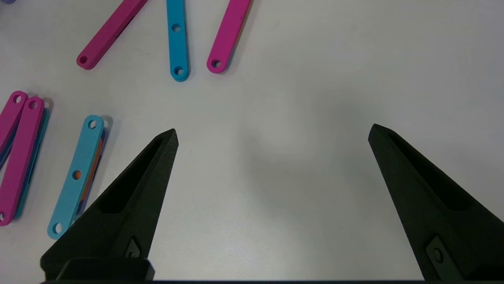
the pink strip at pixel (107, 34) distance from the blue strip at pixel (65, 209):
182 millimeters
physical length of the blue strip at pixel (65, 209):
117 millimeters
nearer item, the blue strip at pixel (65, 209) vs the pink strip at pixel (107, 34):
the blue strip
